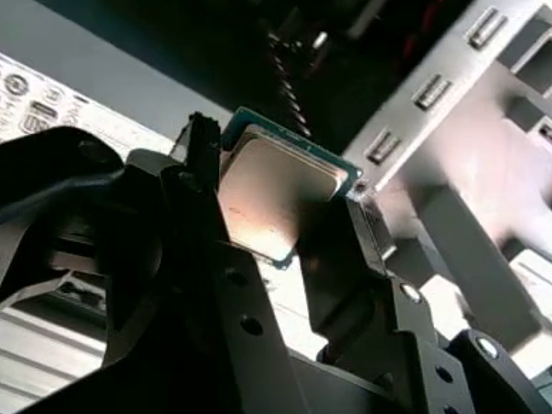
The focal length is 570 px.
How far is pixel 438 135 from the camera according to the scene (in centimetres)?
37.4

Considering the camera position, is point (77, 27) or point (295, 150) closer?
point (295, 150)

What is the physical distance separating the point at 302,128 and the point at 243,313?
14.2 cm

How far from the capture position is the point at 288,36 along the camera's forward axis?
0.289 m

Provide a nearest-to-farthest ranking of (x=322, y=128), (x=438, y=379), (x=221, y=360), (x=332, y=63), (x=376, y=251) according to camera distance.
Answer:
(x=221, y=360), (x=438, y=379), (x=376, y=251), (x=322, y=128), (x=332, y=63)

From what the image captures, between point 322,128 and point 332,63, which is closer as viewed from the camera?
point 322,128

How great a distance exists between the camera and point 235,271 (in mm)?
91

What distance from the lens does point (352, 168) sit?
0.485 feet

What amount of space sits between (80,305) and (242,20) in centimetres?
18.1

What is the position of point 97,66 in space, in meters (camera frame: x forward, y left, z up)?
(0.169, 0.055, 0.043)

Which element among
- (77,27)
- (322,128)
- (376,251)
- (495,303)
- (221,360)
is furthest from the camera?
(495,303)

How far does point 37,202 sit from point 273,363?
0.151 ft

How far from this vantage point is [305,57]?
0.946ft

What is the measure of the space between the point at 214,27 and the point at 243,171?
145 millimetres

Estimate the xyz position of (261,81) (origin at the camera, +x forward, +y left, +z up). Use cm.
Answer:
(23.7, 0.7, 5.2)

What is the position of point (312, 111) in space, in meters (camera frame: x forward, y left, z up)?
(0.228, -0.014, 0.038)

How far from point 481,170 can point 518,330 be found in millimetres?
137

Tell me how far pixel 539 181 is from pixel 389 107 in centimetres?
27.4

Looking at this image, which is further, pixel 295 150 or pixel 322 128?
pixel 322 128

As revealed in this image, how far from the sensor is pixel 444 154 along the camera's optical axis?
0.383 m

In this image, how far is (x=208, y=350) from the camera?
75 millimetres

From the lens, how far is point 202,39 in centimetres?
23.5

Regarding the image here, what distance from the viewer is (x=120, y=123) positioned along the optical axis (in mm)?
180
